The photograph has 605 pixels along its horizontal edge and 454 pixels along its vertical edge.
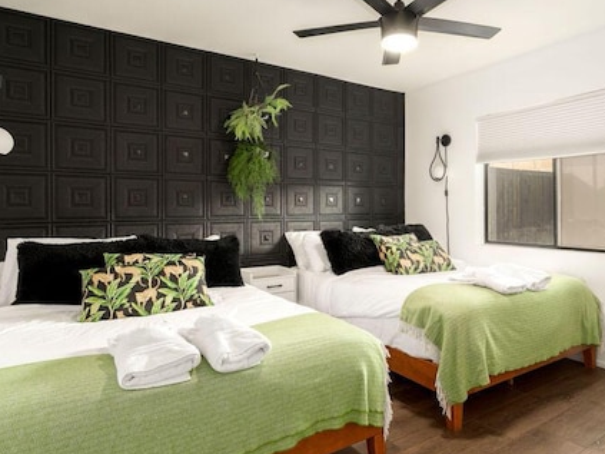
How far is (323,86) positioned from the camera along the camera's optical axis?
4.20m

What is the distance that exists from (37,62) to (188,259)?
176cm

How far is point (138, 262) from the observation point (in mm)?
2532

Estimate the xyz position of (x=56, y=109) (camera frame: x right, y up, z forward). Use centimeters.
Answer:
(-167, 81, 315)

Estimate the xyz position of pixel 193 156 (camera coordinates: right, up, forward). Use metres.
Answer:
(-0.87, 0.58, 3.62)

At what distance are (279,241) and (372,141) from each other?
1509 millimetres

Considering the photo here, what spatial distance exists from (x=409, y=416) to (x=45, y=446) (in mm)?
1817

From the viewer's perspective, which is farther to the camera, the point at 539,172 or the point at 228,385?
the point at 539,172

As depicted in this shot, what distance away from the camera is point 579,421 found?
227cm

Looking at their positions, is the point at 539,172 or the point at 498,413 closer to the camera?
the point at 498,413

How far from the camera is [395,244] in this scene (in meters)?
3.45

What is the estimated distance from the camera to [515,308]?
2.51 meters

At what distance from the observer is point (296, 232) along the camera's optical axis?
400 cm

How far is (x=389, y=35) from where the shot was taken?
7.53 ft

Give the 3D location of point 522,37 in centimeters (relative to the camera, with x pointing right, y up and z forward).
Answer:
(170, 145, 309)

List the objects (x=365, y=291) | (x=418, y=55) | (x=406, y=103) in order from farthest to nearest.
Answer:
(x=406, y=103) > (x=418, y=55) > (x=365, y=291)

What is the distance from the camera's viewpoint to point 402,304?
8.80ft

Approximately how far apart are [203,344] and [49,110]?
91.2 inches

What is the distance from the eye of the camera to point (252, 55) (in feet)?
12.2

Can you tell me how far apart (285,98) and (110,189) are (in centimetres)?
168

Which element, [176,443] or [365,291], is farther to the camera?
[365,291]

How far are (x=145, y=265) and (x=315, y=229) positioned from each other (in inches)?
77.8

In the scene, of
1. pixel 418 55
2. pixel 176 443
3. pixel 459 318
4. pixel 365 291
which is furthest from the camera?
pixel 418 55
